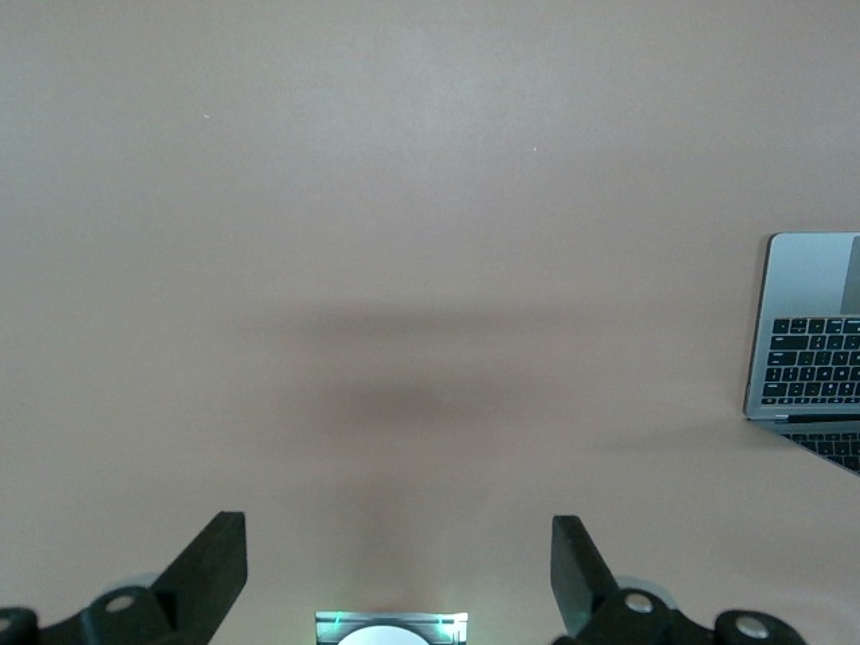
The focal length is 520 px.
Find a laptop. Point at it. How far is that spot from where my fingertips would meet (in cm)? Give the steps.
Where the fingertips would meet: at (401, 525), depth ≈ 16.4 cm
Laptop: at (804, 366), depth ≈ 57.3 cm
Forward = object depth - fingertip depth = 57.3 - 16.4 = 40.9 cm
Right of the fingertips ≈ 42.1 cm
Down from the fingertips ≈ -2.0 cm
Total distance = √(forward² + right² + down²) = √(40.9² + 42.1² + (-2.0)²) = 58.7 cm
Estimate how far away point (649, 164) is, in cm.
52.5
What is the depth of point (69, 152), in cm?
52.2
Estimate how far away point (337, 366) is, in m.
0.578
